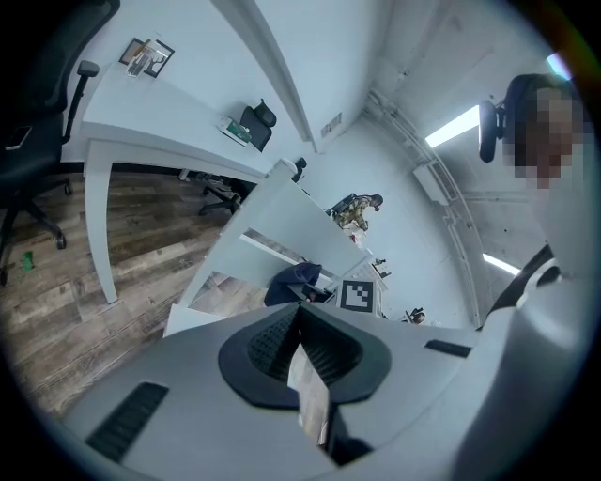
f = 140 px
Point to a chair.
(255, 130)
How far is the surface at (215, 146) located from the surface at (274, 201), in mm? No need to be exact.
304 mm
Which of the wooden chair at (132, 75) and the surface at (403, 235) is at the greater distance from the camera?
not visible
